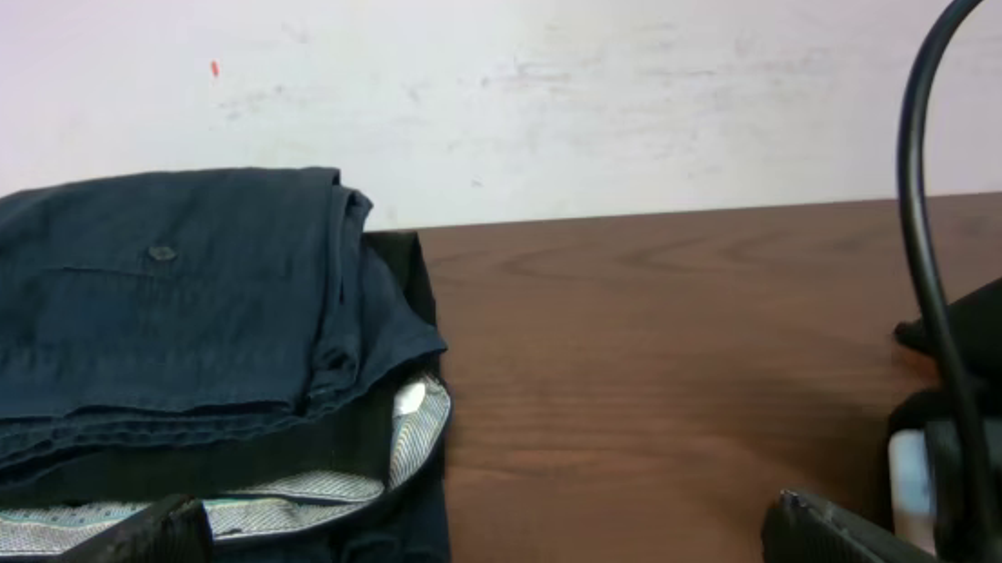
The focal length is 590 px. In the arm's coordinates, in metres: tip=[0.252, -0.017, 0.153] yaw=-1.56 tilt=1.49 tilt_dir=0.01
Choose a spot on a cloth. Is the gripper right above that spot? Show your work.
Cloth: at (147, 311)
Going straight down, the gripper lands: below the picture
Offset right in the picture ~ -0.173 m
Offset up in the picture ~ 0.187 m
Picture right, in the arm's axes = (cos(yaw), sin(yaw)) = (cos(-1.56), sin(-1.56)) = (0.011, -1.000)
Picture up, in the arm's axes = (-sin(yaw), cos(yaw)) = (1.000, 0.011)
Move = offset right * picture right + offset up * picture up = -0.173 * (0.011, -1.000) + 0.187 * (1.000, 0.011) = (0.185, 0.175) m
New position = tip + move = (0.252, -0.017) + (0.185, 0.175) = (0.437, 0.158) m
Length of the move = sqrt(0.185**2 + 0.175**2) = 0.255 m
Lined up (within 0.02 m)? 0.255 >= 0.02, so no
